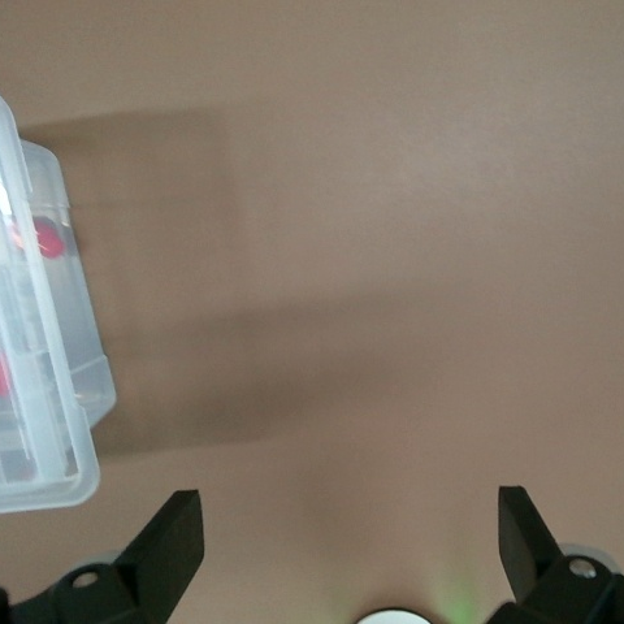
> How far are the pincers' tips from the box at (43, 443), in millimetres?
445 mm
